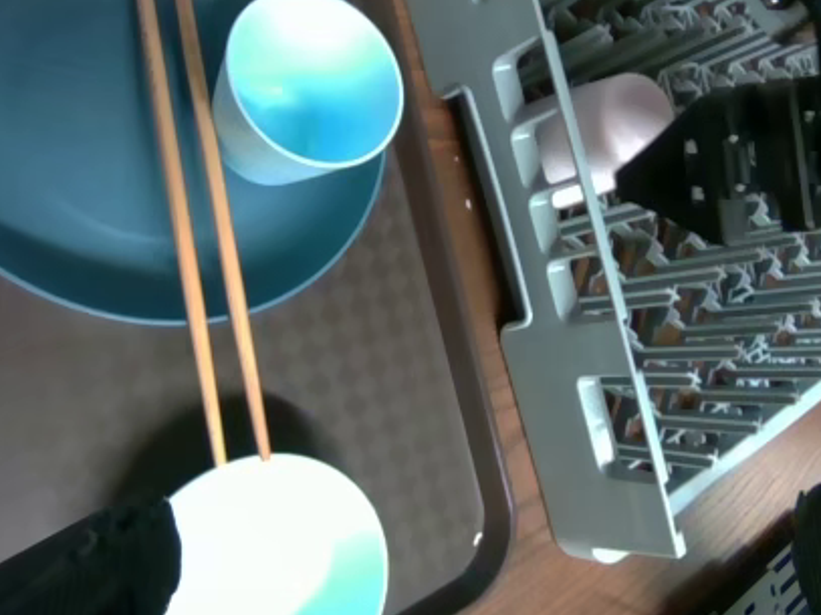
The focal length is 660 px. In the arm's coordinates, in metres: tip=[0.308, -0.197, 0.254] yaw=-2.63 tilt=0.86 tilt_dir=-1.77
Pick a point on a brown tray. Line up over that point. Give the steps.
Brown tray: pixel (17, 412)
Spot straight below the gripper: (139, 428)
Error right in the picture ≈ -0.048 m
Error up in the picture ≈ 0.007 m
Picture right, in the arm's axes = (cos(yaw), sin(yaw)) = (cos(-2.63), sin(-2.63)) = (-0.872, -0.490)
Picture up, in the arm's axes = (-sin(yaw), cos(yaw)) = (0.490, -0.872)
Move = error right × picture right + error up × picture up = -0.048 × (-0.872, -0.490) + 0.007 × (0.490, -0.872) = (0.045, 0.017) m
New position = tip + move = (0.308, -0.197) + (0.045, 0.017) = (0.353, -0.180) m
Distance to move = √(0.045² + 0.017²) = 0.048 m
Lined up to begin with (within 0.02 m)? 0.048 ≥ 0.02, so no
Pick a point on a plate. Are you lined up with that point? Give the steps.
Plate: pixel (3, 95)
Spot straight below the gripper: (139, 428)
Error right in the picture ≈ -0.066 m
Error up in the picture ≈ 0.140 m
Picture right, in the arm's axes = (cos(yaw), sin(yaw)) = (cos(-2.63), sin(-2.63)) = (-0.872, -0.490)
Picture up, in the arm's axes = (-sin(yaw), cos(yaw)) = (0.490, -0.872)
Move = error right × picture right + error up × picture up = -0.066 × (-0.872, -0.490) + 0.140 × (0.490, -0.872) = (0.126, -0.090) m
New position = tip + move = (0.308, -0.197) + (0.126, -0.090) = (0.434, -0.287) m
Distance to move = √(0.126² + (-0.090)²) = 0.155 m
Lined up (within 0.02 m)? 0.155 ≥ 0.02, so no
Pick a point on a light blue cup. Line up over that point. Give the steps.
Light blue cup: pixel (307, 103)
Spot straight below the gripper: (139, 428)
Error right in the picture ≈ 0.060 m
Error up in the picture ≈ 0.164 m
Picture right, in the arm's axes = (cos(yaw), sin(yaw)) = (cos(-2.63), sin(-2.63)) = (-0.872, -0.490)
Picture up, in the arm's axes = (-sin(yaw), cos(yaw)) = (0.490, -0.872)
Move = error right × picture right + error up × picture up = 0.060 × (-0.872, -0.490) + 0.164 × (0.490, -0.872) = (0.028, -0.172) m
New position = tip + move = (0.308, -0.197) + (0.028, -0.172) = (0.336, -0.369) m
Distance to move = √(0.028² + (-0.172)²) = 0.174 m
Lined up to begin with (within 0.02 m)? 0.174 ≥ 0.02, so no
